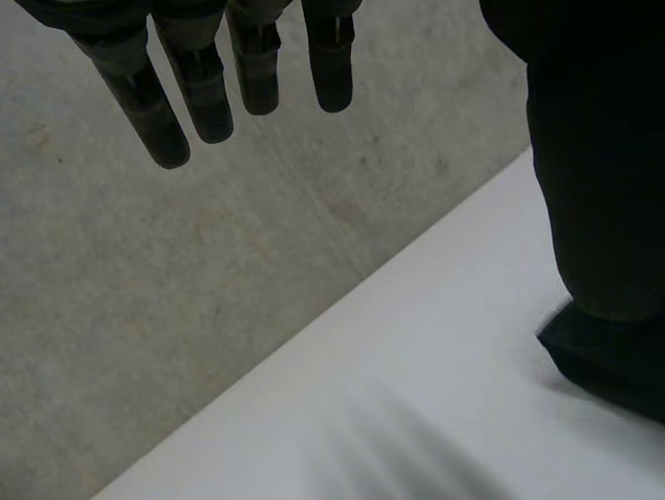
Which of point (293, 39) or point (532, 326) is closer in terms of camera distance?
point (532, 326)

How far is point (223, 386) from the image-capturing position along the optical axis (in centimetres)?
63.9

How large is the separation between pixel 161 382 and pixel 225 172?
1.005ft

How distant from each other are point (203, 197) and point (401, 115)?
0.33 m

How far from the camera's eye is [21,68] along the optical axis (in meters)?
0.54

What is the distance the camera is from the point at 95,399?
589 mm

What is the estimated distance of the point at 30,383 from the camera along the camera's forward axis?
0.56m

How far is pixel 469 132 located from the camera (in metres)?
0.74

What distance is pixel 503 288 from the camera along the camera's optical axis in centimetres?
50.3

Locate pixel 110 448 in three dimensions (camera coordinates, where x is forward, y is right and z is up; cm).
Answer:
(59.9, -30.3, -27.2)

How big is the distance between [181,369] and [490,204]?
1.714 feet

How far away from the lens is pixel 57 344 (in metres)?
0.57

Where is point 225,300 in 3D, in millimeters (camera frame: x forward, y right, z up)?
(635, -153, -72)

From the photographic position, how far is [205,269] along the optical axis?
24.55 inches

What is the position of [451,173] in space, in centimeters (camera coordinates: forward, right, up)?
(73.9, 20.0, 12.7)

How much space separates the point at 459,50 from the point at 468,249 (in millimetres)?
350

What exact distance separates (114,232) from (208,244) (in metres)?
0.12

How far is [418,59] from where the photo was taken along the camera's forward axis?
70.5cm

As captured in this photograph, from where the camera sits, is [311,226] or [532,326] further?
[311,226]

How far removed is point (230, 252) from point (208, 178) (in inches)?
4.23
